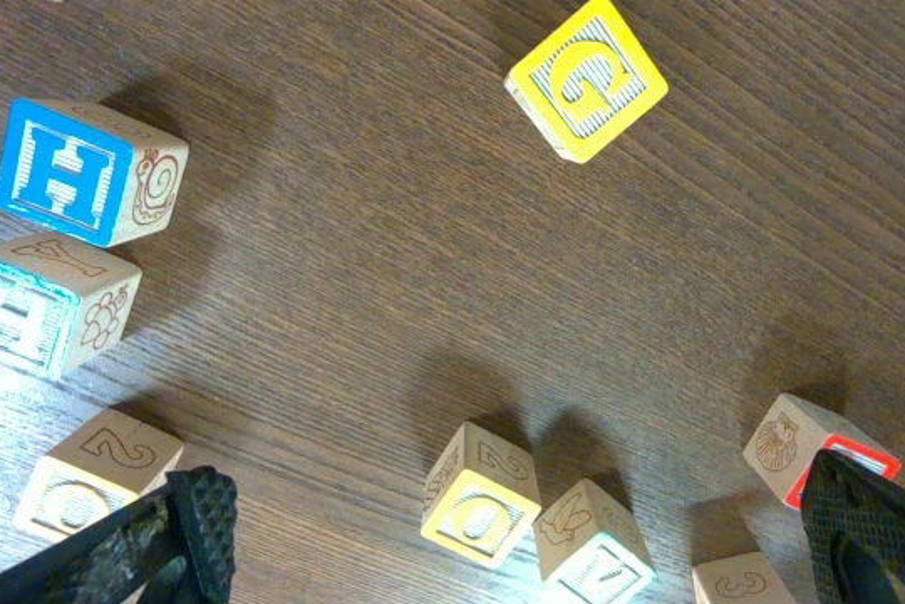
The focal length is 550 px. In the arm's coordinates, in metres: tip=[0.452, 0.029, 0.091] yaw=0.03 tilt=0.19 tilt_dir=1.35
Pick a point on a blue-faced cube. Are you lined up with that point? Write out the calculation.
Blue-faced cube: at (49, 287)
Spot straight below the gripper: (486, 323)
Offset right in the image ≈ -0.121 m
Offset up in the image ≈ 0.021 m
Image right, in the arm's axes = (cos(yaw), sin(yaw)) = (cos(0.03), sin(0.03)) = (1.000, 0.030)
Image up, in the arm's axes = (-sin(yaw), cos(yaw)) = (-0.030, 1.000)
Move = offset right × image right + offset up × image up = -0.121 × (1.000, 0.030) + 0.021 × (-0.030, 1.000) = (-0.122, 0.017) m
New position = tip + move = (0.452, 0.029) + (-0.122, 0.017) = (0.330, 0.046) m
Length of the move = √((-0.122)² + 0.017²) = 0.123 m
Lined up (within 0.02 m)? 0.123 ≥ 0.02, so no
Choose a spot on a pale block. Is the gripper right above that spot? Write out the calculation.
Pale block: at (108, 463)
Spot straight below the gripper: (486, 323)
Offset right in the image ≈ -0.121 m
Offset up in the image ≈ -0.039 m
Image right, in the arm's axes = (cos(yaw), sin(yaw)) = (cos(0.03), sin(0.03)) = (1.000, 0.030)
Image up, in the arm's axes = (-sin(yaw), cos(yaw)) = (-0.030, 1.000)
Move = offset right × image right + offset up × image up = -0.121 × (1.000, 0.030) + (-0.039) × (-0.030, 1.000) = (-0.120, -0.043) m
New position = tip + move = (0.452, 0.029) + (-0.120, -0.043) = (0.332, -0.014) m
Length of the move = √((-0.120)² + (-0.043)²) = 0.127 m
Lined up (within 0.02 m)? 0.127 ≥ 0.02, so no
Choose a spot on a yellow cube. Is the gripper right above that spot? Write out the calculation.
Yellow cube: at (585, 84)
Spot straight below the gripper: (486, 323)
Offset right in the image ≈ 0.024 m
Offset up in the image ≈ 0.075 m
Image right, in the arm's axes = (cos(yaw), sin(yaw)) = (cos(0.03), sin(0.03)) = (1.000, 0.030)
Image up, in the arm's axes = (-sin(yaw), cos(yaw)) = (-0.030, 1.000)
Move = offset right × image right + offset up × image up = 0.024 × (1.000, 0.030) + 0.075 × (-0.030, 1.000) = (0.022, 0.076) m
New position = tip + move = (0.452, 0.029) + (0.022, 0.076) = (0.474, 0.105) m
Length of the move = √(0.022² + 0.076²) = 0.079 m
Lined up (within 0.02 m)? 0.079 ≥ 0.02, so no
